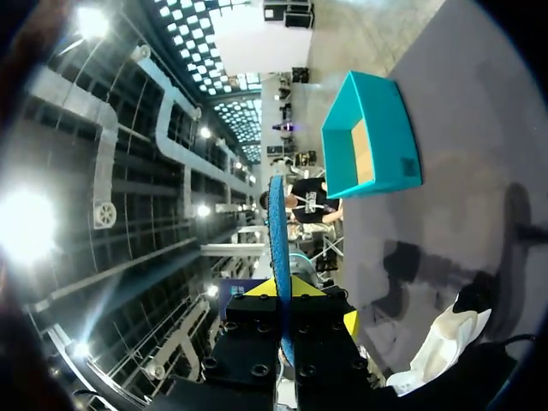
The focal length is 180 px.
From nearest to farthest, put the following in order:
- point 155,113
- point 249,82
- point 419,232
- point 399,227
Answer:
point 419,232 → point 399,227 → point 155,113 → point 249,82

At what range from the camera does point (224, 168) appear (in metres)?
7.12

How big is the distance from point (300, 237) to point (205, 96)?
705.9cm

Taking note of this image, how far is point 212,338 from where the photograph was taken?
17.335 ft

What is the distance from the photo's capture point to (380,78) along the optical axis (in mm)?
331

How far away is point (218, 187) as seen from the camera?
717.8cm

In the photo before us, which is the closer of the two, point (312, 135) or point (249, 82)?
point (312, 135)

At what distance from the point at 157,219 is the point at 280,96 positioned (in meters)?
6.36

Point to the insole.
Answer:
(277,248)

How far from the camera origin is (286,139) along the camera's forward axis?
6.74 metres

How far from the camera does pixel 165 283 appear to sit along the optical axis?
13.517ft

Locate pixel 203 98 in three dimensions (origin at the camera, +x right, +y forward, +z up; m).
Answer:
(-3.444, 5.898, 4.661)

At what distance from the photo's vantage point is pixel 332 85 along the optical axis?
2662 mm

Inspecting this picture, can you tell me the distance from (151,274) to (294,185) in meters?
4.61

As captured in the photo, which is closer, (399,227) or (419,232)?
(419,232)

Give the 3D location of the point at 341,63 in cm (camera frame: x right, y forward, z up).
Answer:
(88.7, 208.1, 235.8)

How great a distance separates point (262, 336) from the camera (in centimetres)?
6.6

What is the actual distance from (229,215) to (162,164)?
11.359 feet
